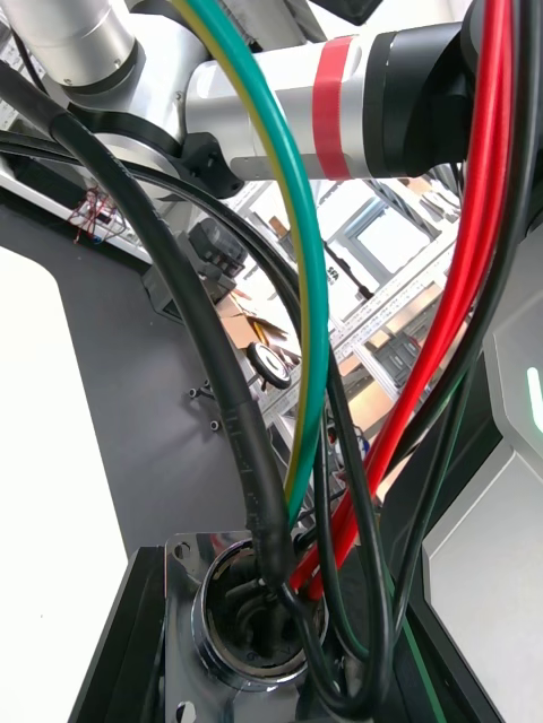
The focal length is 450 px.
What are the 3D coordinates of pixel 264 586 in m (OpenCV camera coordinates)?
(-0.001, 0.046, 0.089)

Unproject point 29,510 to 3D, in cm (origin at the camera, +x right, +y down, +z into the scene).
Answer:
(-26.5, 16.8, 49.0)

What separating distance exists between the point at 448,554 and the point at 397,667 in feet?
0.465

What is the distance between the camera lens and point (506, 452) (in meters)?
0.191

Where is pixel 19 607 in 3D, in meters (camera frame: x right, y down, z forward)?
(-0.235, 0.235, 0.416)

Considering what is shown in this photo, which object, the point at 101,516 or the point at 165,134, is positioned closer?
the point at 165,134

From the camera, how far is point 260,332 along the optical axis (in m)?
3.131

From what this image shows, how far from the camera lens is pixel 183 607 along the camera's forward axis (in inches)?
3.54

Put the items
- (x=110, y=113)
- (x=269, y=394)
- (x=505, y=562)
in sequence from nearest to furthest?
1. (x=505, y=562)
2. (x=110, y=113)
3. (x=269, y=394)

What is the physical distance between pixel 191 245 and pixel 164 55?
258.3 centimetres

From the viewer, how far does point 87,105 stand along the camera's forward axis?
1.059ft

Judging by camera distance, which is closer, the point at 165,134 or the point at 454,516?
the point at 454,516

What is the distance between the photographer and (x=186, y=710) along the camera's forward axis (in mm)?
76

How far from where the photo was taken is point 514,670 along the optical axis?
0.589 feet

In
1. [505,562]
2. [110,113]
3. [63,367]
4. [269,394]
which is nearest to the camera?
[505,562]

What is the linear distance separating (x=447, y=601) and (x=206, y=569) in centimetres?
15.8

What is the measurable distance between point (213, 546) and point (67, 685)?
43.1cm

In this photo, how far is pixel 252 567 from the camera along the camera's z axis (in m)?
0.095

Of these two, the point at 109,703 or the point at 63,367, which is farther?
the point at 63,367

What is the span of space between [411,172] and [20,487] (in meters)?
0.510

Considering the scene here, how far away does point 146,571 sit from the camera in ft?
0.308

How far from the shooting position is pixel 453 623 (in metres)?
0.200

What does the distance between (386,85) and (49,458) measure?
0.542 meters
